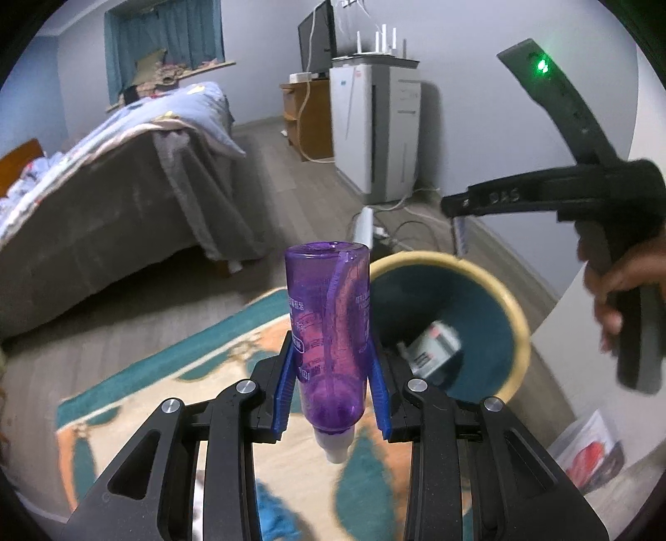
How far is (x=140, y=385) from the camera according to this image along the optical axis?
0.252 meters

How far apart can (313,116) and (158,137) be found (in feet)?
3.369

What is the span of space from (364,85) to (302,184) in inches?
23.51

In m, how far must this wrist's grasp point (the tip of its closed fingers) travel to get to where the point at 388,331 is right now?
0.343

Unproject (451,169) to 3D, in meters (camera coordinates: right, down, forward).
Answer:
(0.439, -0.393, 0.831)

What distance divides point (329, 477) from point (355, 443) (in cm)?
4.5

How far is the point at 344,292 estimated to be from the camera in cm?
9.6

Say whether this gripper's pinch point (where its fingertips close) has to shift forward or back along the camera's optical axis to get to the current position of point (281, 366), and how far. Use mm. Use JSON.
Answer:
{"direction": "back", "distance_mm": 38}

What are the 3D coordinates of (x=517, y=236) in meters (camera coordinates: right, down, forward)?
(0.564, -0.118, 0.632)

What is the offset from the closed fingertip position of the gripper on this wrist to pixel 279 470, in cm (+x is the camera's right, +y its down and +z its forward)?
(-5.5, 16.5, 6.9)

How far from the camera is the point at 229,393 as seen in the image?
74 millimetres

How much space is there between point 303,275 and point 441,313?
393 millimetres

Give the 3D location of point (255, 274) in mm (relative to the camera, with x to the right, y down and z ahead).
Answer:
(-233, 1, 746)

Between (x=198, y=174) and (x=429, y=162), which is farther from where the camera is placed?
(x=429, y=162)

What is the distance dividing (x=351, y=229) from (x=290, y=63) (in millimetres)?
2601

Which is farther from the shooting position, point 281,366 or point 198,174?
point 198,174

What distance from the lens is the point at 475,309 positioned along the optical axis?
1.198ft

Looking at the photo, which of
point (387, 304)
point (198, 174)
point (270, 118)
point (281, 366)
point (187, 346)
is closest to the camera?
point (281, 366)

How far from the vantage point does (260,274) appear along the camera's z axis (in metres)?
0.748

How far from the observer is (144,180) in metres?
0.472

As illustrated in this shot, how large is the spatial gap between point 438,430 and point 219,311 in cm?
68.3

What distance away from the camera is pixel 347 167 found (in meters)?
1.074

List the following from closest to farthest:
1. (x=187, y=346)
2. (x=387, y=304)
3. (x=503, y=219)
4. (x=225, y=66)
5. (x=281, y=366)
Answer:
1. (x=281, y=366)
2. (x=187, y=346)
3. (x=387, y=304)
4. (x=503, y=219)
5. (x=225, y=66)

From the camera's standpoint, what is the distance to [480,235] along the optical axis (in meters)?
0.776

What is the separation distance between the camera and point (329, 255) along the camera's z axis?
0.095m

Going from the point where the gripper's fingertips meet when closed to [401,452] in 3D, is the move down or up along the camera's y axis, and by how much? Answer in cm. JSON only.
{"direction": "down", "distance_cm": 14.1}
